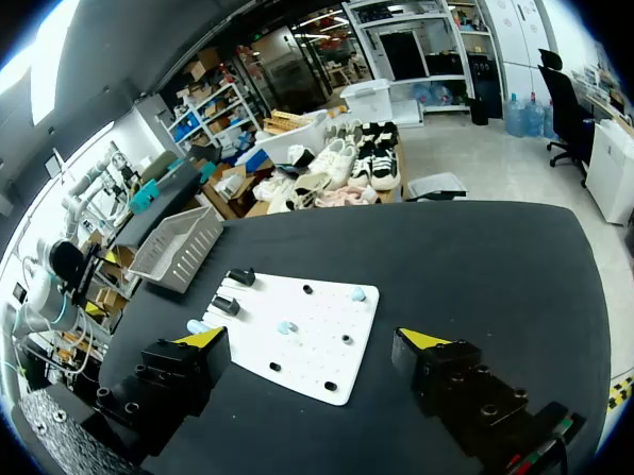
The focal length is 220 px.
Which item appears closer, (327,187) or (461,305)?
(461,305)

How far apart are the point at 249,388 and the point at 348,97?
4.619 feet

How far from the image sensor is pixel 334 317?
0.908 feet

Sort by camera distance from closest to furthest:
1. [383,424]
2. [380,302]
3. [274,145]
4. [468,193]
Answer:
[383,424], [380,302], [274,145], [468,193]

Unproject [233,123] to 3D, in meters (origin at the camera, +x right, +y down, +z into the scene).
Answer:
(-1.396, -1.951, 3.274)

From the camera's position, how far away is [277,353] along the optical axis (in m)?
0.27

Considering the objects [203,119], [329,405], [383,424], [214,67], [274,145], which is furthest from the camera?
[203,119]

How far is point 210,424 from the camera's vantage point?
216mm

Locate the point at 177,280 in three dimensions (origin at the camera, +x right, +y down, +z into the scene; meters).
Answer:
(-0.326, 0.096, 0.444)

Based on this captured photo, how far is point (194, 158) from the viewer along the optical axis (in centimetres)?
356.3

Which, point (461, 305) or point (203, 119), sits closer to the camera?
point (461, 305)

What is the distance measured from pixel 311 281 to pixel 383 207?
188 mm

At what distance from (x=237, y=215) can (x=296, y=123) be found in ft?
3.28

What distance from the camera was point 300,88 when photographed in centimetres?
365.4

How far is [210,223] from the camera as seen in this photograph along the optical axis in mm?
541

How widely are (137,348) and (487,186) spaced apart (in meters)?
2.06

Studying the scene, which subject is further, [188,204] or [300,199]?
[188,204]

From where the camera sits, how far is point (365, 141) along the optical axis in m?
1.03

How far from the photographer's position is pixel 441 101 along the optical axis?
213.5 centimetres

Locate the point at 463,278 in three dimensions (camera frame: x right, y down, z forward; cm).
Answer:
(19.1, 5.1, 24.4)

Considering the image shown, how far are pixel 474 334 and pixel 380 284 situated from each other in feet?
0.48

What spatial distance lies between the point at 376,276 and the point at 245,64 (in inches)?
145.09

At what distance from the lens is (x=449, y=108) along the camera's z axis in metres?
2.11
